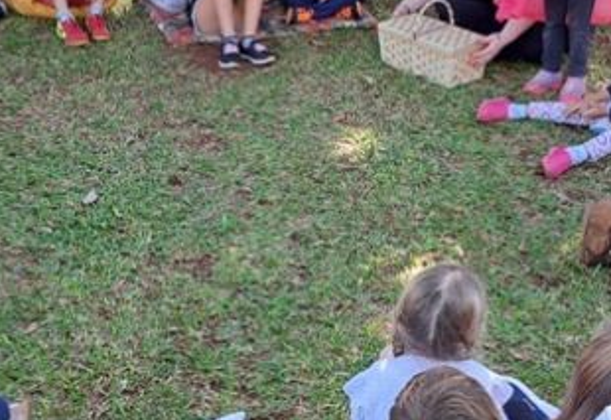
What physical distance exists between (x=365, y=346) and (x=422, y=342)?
101 centimetres

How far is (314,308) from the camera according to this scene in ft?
13.2

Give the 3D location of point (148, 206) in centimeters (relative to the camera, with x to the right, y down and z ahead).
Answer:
(-64, -2, 465)

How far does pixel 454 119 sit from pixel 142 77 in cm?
159

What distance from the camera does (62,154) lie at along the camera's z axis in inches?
198

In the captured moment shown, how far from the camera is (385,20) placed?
6.47 meters

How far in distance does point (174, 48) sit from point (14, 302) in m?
2.49

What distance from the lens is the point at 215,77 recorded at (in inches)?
231

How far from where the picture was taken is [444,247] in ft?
14.5

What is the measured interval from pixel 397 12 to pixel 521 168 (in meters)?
1.53

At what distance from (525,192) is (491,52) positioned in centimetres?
122

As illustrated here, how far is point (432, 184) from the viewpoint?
192 inches

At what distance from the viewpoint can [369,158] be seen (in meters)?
5.07

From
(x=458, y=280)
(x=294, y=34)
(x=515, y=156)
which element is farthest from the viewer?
(x=294, y=34)

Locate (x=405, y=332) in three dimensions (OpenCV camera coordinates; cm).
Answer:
(24, 30, 286)

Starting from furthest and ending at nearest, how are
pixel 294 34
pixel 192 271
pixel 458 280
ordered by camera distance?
1. pixel 294 34
2. pixel 192 271
3. pixel 458 280

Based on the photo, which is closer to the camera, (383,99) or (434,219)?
(434,219)

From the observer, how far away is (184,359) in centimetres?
374

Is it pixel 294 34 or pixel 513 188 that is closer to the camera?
pixel 513 188

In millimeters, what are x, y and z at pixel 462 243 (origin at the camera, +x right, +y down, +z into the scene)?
(600, 127, 4461)

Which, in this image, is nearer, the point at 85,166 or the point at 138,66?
the point at 85,166

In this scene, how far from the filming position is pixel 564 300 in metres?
4.14

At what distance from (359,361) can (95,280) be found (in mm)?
1039
